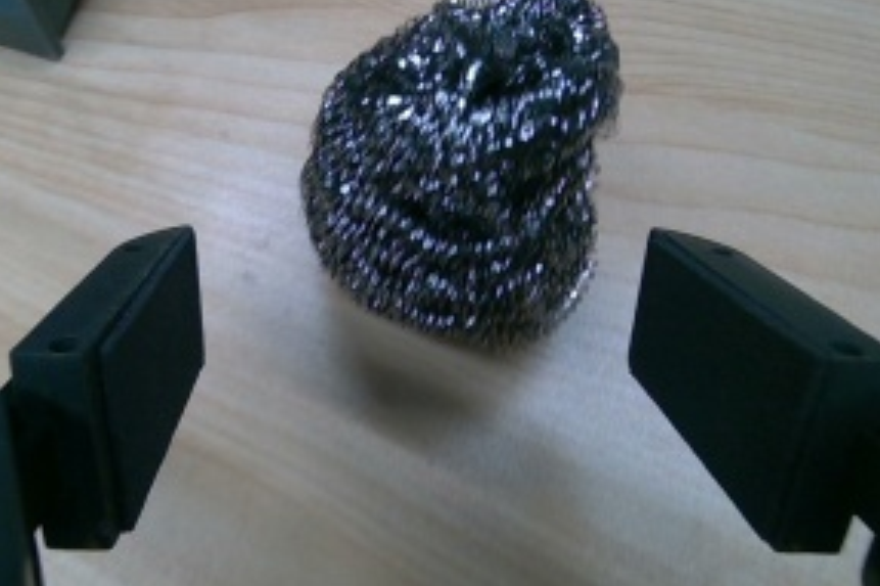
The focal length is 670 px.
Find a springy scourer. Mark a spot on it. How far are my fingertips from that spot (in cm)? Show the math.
Where the fingertips would meet: at (416, 287), depth ≈ 11.2 cm
Springy scourer: at (449, 176), depth ≈ 10.1 cm
Ahead = object depth - fingertip depth = 10.1 - 11.2 = -1.1 cm
Right of the fingertips ≈ 0.4 cm
Down from the fingertips ≈ -1.7 cm
Total distance = sqrt(ahead^2 + right^2 + down^2) = sqrt((-1.1)^2 + 0.4^2 + (-1.7)^2) = 2.1 cm
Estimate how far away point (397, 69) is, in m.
0.107
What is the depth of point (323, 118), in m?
0.114
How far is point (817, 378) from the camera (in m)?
0.067
